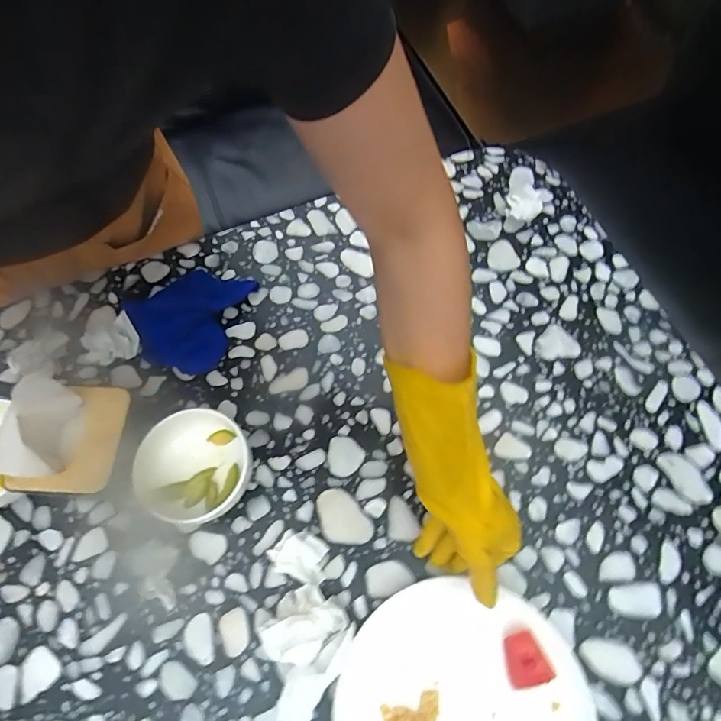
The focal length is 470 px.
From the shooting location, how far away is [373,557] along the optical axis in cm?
48.7

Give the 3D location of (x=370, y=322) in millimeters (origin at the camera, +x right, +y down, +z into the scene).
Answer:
(12, -48, 593)

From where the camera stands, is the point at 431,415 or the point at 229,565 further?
the point at 229,565

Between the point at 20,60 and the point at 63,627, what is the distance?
0.519 meters

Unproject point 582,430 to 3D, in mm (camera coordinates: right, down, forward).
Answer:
(254, 80, 534)

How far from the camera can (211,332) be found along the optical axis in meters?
0.585

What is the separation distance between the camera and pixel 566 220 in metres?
0.655

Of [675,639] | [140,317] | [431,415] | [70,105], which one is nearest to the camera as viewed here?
[431,415]

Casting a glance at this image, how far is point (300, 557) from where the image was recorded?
0.474 metres

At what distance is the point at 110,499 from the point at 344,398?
278 mm

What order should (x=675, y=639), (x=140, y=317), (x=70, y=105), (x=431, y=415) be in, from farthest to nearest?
(x=140, y=317)
(x=675, y=639)
(x=70, y=105)
(x=431, y=415)

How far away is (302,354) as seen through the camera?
0.584 m

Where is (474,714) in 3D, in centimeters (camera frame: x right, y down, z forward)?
(10.4, 32.3, 42.6)

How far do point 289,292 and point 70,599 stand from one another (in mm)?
416

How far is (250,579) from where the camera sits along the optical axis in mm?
484

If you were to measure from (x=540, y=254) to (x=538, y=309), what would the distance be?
8.4cm

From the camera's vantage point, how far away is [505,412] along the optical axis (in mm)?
545

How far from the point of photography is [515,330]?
0.583m

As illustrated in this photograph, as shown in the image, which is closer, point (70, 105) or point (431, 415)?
point (431, 415)

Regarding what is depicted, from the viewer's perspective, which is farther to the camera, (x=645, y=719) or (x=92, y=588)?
(x=92, y=588)

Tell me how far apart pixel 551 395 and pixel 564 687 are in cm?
29.0

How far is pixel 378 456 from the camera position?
52.9cm

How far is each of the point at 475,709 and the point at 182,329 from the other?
51.4 cm
